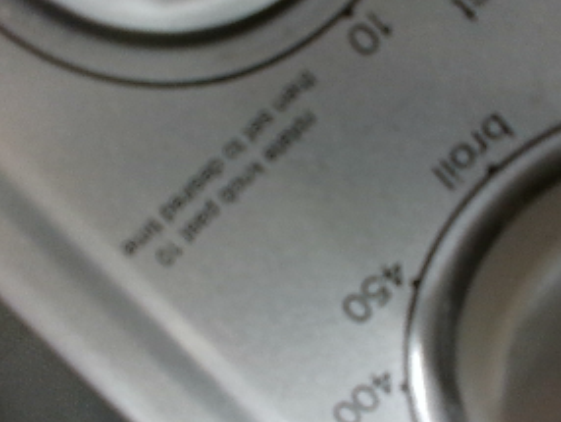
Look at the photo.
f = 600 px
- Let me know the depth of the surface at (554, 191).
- around 5.0 centimetres
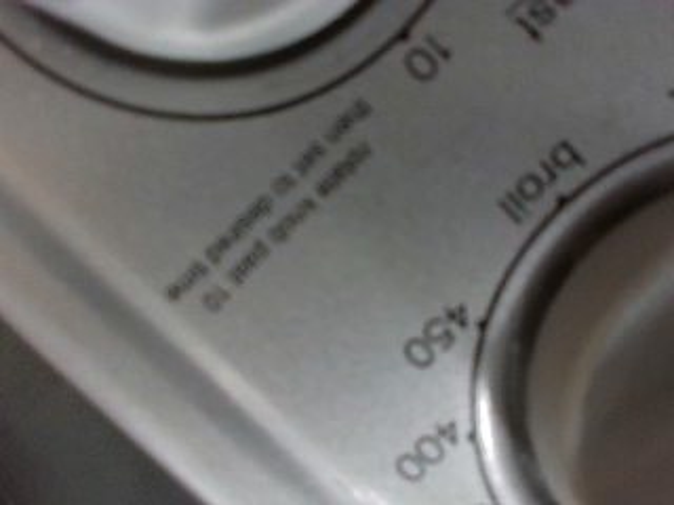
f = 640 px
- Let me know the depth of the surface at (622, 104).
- around 5.0 centimetres
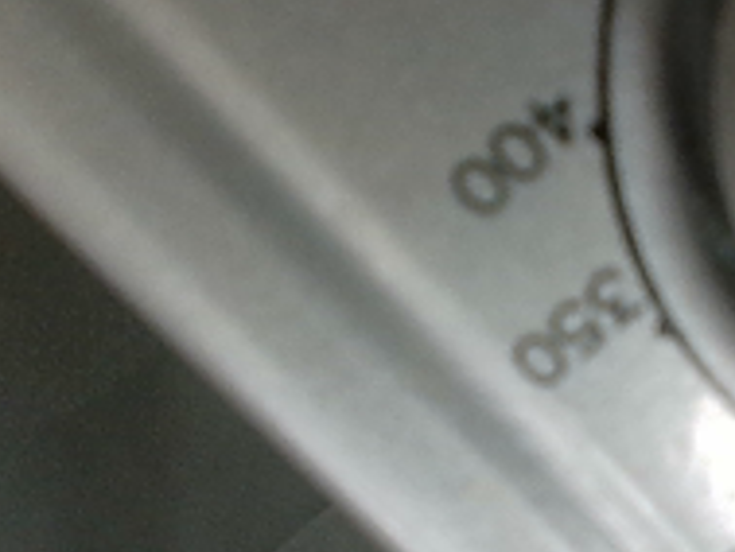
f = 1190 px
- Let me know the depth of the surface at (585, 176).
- around 5.1 centimetres
